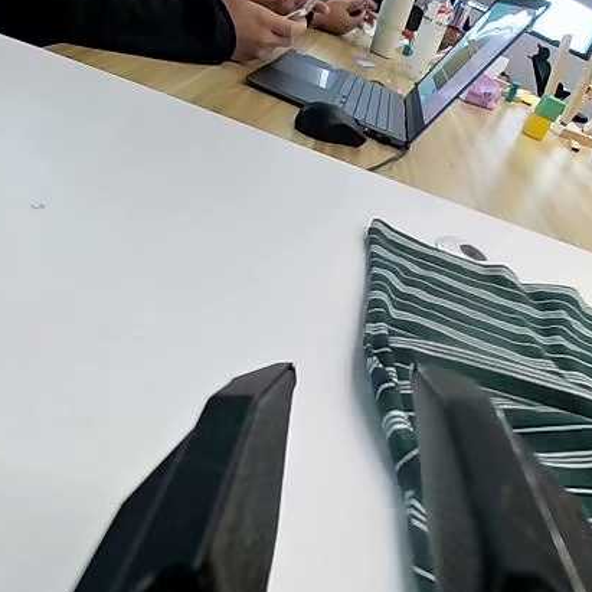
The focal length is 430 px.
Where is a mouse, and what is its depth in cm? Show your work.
Location: (332, 124)
Edges: (297, 115), (363, 132)
Size in pixels = sqrt((363 - 297)**2 + (132 - 115)**2) = 68 px
Real size ~ 8.1 cm
Depth = focal length * real size / size in pixels = 430 * 8.1 / 68 = 51.2 cm
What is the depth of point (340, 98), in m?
0.64
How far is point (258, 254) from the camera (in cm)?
29.9
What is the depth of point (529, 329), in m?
0.34
